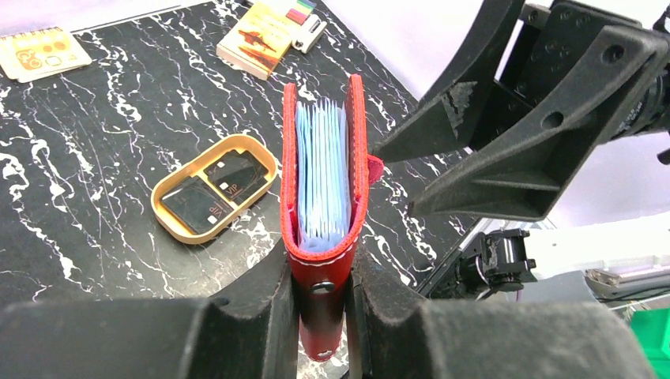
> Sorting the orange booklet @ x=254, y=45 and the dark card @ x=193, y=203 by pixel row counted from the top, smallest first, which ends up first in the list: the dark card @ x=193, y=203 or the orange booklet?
The orange booklet
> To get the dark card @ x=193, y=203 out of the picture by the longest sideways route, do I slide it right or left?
Right
